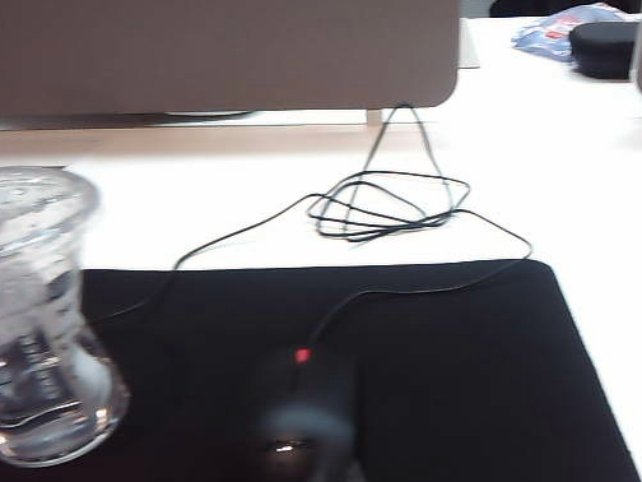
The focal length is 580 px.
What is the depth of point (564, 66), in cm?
91.2
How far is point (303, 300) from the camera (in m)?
0.39
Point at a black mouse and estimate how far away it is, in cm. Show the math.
Pixel: (293, 429)
Edge pixels: (232, 432), (354, 432)
Span in the image = 354 − 232 = 122 px
True span ≈ 5.4 cm
Depth = focal length × true span / span in the image = 580 × 5.4 / 122 = 25.7 cm
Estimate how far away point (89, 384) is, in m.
0.27
